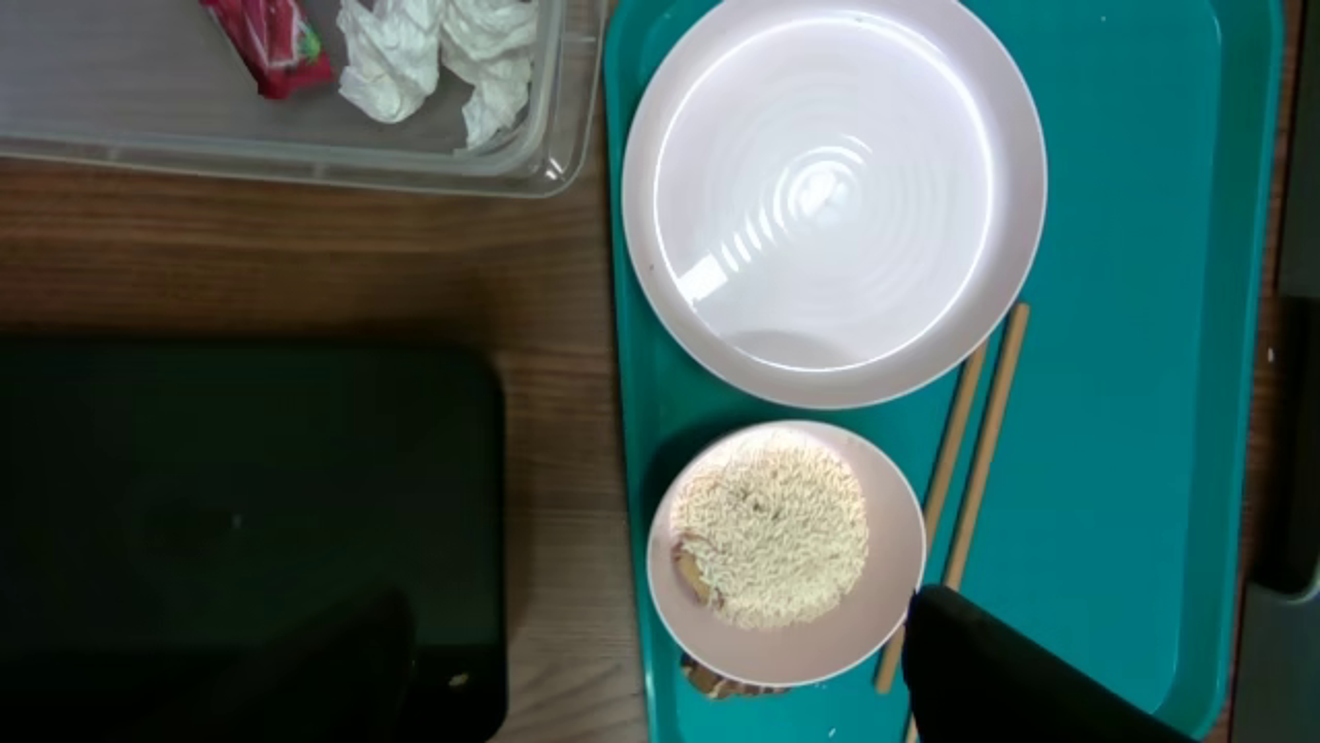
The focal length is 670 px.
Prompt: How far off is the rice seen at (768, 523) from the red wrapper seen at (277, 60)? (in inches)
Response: My estimate is 11.0 inches.

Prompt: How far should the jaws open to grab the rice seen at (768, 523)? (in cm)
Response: 8.4 centimetres

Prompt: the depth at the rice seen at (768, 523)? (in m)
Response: Roughly 0.312 metres.

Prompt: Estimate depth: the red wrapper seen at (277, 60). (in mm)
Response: Somewhere near 254 millimetres.

